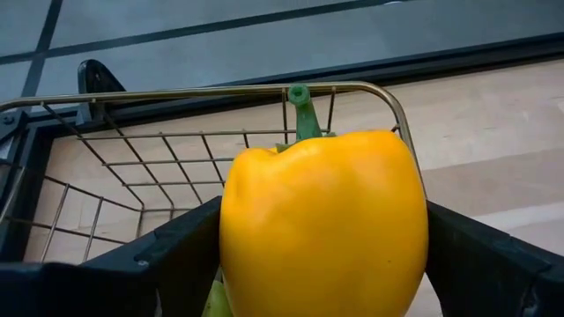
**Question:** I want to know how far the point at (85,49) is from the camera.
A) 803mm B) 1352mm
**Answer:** B)

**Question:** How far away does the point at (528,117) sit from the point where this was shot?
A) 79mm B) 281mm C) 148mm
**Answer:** B)

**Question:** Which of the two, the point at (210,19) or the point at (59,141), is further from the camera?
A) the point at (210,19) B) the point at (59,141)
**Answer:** A)

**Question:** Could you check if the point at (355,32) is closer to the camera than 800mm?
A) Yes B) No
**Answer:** B)

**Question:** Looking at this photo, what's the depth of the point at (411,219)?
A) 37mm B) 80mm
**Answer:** B)

